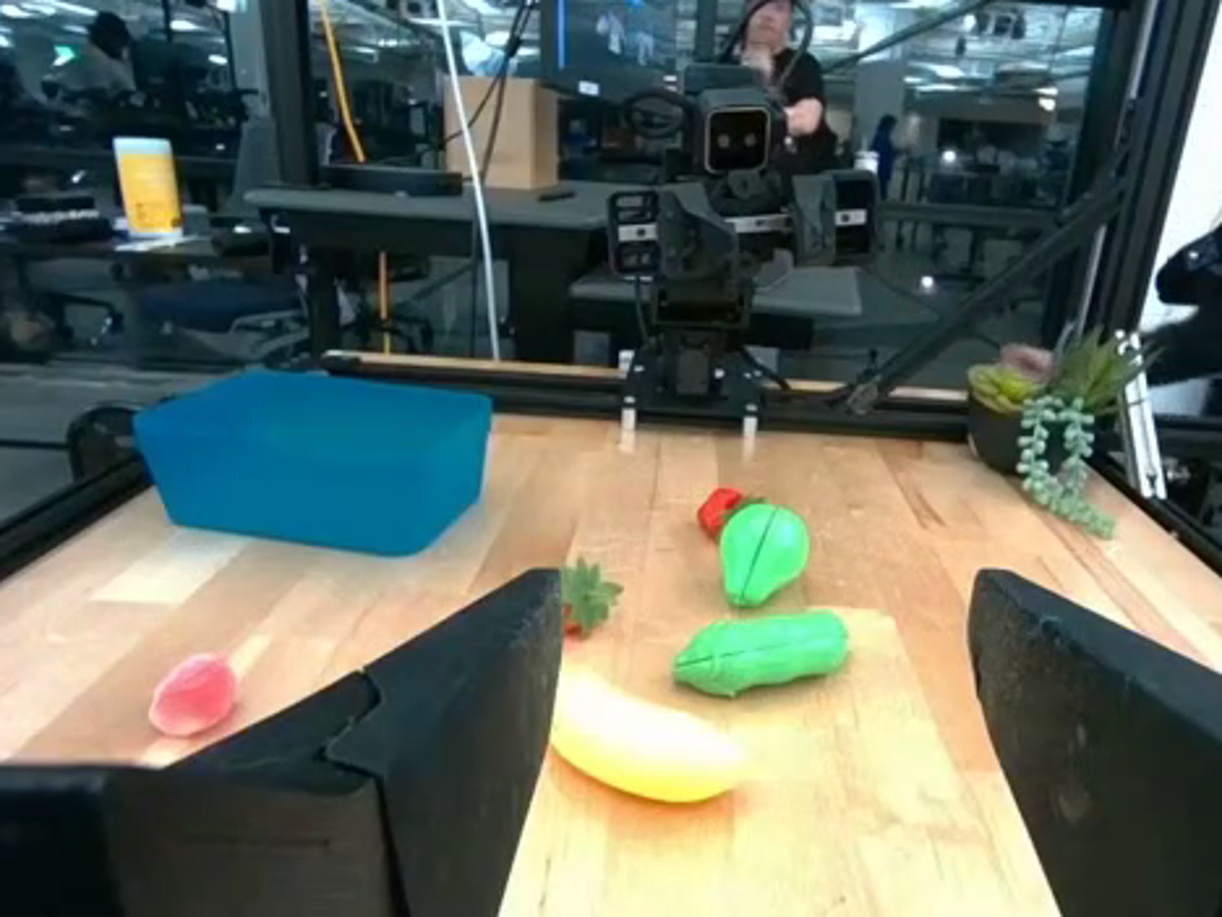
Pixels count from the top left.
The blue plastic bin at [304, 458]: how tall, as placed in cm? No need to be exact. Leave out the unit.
6

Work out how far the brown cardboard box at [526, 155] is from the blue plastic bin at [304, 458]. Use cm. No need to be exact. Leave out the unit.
89

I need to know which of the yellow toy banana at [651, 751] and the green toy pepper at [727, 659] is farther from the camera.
green toy pepper

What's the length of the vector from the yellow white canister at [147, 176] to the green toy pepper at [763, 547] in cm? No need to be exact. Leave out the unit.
200

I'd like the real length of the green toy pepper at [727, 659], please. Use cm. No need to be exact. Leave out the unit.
8

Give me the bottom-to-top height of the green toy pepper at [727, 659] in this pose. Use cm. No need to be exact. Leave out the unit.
3

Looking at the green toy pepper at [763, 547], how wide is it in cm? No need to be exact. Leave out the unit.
5

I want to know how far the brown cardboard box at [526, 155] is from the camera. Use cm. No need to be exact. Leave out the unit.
124

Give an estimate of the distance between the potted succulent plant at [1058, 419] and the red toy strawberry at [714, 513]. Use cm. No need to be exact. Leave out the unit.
30

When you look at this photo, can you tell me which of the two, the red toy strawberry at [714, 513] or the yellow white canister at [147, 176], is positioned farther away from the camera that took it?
yellow white canister

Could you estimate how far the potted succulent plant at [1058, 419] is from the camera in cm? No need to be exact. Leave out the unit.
65

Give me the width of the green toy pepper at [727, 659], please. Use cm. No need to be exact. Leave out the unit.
3

